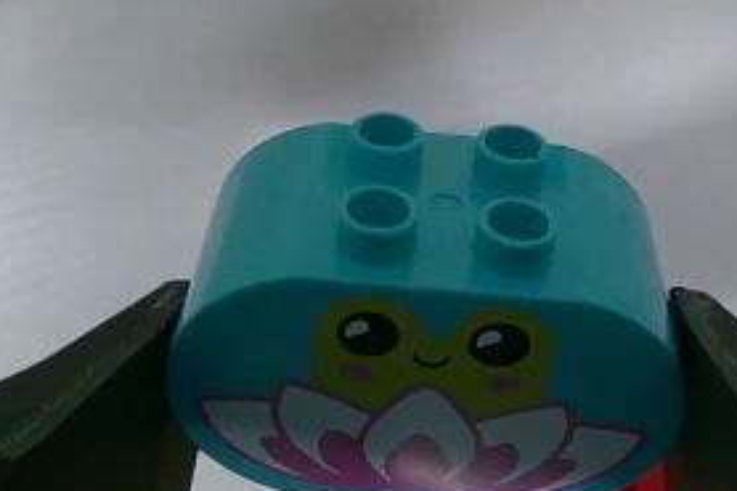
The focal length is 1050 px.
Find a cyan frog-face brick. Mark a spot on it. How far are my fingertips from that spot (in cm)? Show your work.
Where the fingertips would meet: pixel (413, 312), depth ≈ 14.9 cm
Cyan frog-face brick: pixel (430, 311), depth ≈ 11.4 cm
Forward = object depth − fingertip depth = 11.4 − 14.9 = -3.5 cm
Right of the fingertips ≈ 0.3 cm
Down from the fingertips ≈ -0.4 cm
Total distance = √(forward² + right² + down²) = √((-3.5)² + 0.3² + (-0.4)²) = 3.5 cm
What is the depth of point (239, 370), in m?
0.120
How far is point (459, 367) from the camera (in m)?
0.118
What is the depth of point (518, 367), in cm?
11.8
